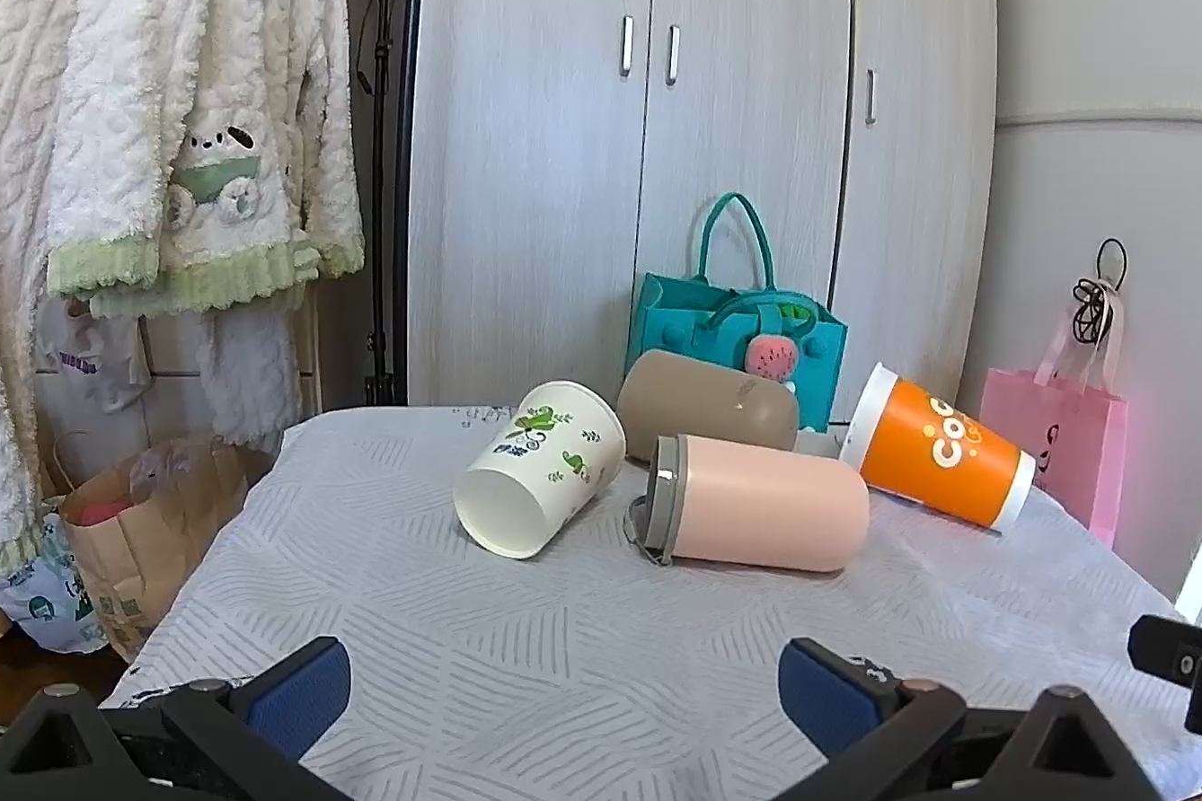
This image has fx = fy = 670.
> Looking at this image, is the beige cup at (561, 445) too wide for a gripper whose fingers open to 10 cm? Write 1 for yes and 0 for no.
0
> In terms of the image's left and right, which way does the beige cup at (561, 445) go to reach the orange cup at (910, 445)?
right
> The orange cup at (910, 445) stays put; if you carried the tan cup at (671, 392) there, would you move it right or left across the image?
right
